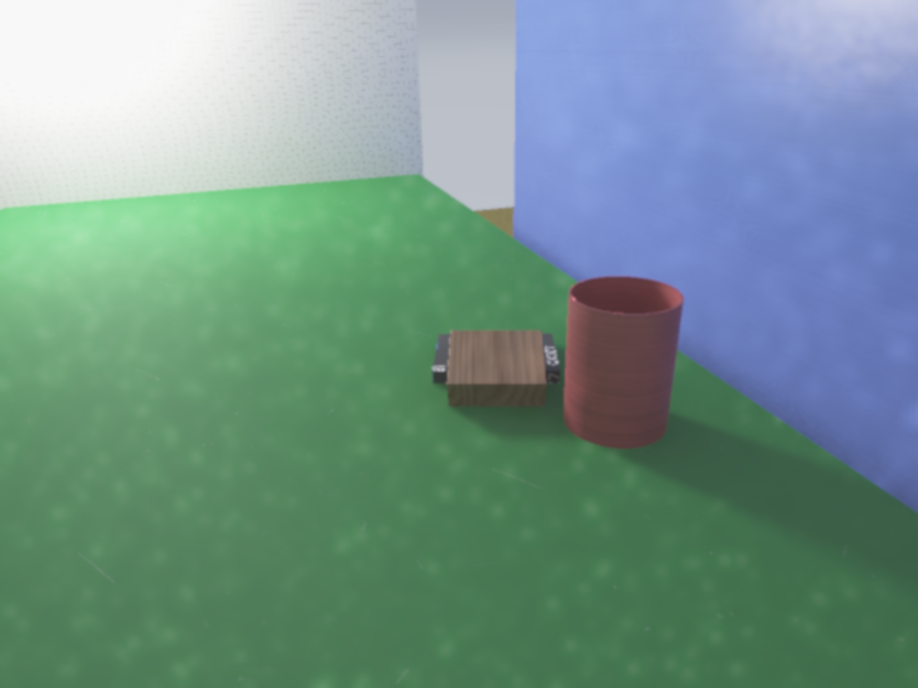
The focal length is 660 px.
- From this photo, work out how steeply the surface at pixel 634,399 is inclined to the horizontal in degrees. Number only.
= 89
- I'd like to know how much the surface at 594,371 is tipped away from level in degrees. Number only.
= 90
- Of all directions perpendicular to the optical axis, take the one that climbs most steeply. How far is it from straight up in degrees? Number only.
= 25
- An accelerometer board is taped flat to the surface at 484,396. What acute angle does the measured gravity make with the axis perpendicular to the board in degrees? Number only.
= 73
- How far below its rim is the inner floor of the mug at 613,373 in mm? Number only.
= 125
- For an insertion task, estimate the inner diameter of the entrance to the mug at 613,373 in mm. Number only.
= 94
